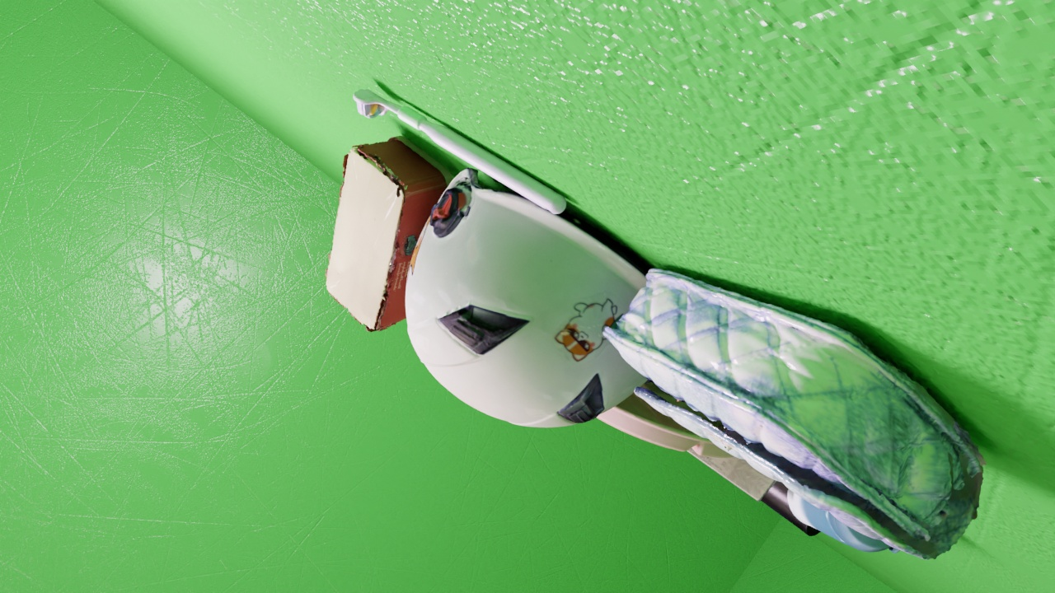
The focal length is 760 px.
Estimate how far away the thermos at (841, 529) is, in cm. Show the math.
Edges: (787, 491), (888, 549)
Physical size across the view ~ 11.7 cm
Apparent size = sqrt((888 - 787)**2 + (549 - 491)**2) = 116 px
Distance = focal length * physical size / apparent size = 760 * 11.7 / 116 = 76.7 cm
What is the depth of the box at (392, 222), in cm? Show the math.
Edges: (405, 142), (350, 313)
Physical size across the view ~ 16.6 cm
Apparent size = sqrt((405 - 350)**2 + (313 - 142)**2) = 180 px
Distance = focal length * physical size / apparent size = 760 * 16.6 / 180 = 70.1 cm
